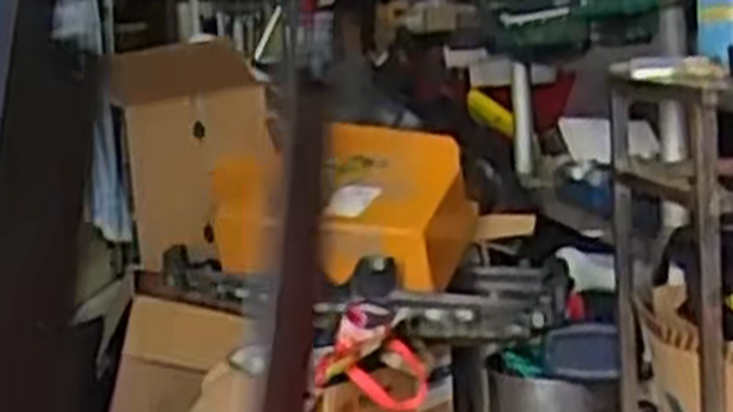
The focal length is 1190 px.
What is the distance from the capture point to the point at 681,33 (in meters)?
2.105

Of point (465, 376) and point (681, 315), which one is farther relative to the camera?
point (465, 376)

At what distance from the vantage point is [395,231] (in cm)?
234.7

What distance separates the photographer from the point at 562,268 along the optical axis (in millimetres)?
2416

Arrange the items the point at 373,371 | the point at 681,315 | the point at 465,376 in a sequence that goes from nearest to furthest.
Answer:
the point at 681,315 < the point at 373,371 < the point at 465,376

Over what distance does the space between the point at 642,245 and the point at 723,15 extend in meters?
0.480

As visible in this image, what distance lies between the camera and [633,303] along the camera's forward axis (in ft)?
7.081

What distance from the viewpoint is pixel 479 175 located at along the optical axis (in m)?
2.626

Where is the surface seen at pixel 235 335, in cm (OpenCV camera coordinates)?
(-26.1, 25.7, 235.3)

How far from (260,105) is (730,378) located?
4.046ft

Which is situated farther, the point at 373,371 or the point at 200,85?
the point at 200,85

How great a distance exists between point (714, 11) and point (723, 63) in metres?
0.106

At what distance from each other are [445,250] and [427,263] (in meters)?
0.068

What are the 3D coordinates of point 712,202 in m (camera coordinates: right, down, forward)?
(0.484, -0.006, 1.694)

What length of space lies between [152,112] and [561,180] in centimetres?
104.0

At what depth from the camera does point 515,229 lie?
257.0 centimetres

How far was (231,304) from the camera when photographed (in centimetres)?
243.4

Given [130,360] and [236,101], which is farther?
[236,101]

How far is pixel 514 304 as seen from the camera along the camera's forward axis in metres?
2.219

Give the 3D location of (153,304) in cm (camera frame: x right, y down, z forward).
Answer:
(-42.4, 19.7, 235.2)

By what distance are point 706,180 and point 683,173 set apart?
1.374 feet

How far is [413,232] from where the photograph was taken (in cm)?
236.2

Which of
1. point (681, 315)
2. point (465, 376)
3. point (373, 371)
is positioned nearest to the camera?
point (681, 315)
